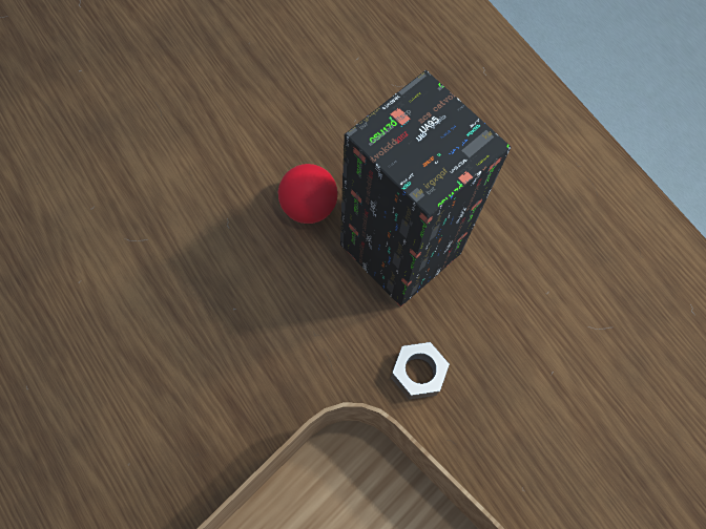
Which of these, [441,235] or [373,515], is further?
[373,515]

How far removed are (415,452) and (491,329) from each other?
134 mm

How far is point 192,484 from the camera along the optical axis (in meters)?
0.552

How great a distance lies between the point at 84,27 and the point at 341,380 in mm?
419

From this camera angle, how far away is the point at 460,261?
622mm

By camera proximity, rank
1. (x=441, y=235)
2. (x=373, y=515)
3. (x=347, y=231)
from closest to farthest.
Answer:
(x=441, y=235)
(x=373, y=515)
(x=347, y=231)

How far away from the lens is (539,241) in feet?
2.067

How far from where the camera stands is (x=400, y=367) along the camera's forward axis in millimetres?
568

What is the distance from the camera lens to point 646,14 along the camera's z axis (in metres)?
1.689

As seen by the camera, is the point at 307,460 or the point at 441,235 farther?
the point at 307,460

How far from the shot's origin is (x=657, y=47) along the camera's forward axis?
1.658 m

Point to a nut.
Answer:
[431, 359]

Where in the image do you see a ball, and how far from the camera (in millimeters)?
(308, 193), 587 millimeters

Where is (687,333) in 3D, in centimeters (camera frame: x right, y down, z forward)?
(27.2, 5.6, 60.6)

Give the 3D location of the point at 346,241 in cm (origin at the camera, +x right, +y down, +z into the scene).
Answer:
(-0.6, -1.9, 60.4)

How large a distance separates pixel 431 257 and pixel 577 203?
0.181 meters

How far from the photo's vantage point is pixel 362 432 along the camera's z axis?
0.567 metres

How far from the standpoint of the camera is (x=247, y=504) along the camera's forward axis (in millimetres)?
546

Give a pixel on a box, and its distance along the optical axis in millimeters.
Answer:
[415,185], 440 millimeters

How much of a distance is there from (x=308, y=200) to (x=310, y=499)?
23.1 centimetres
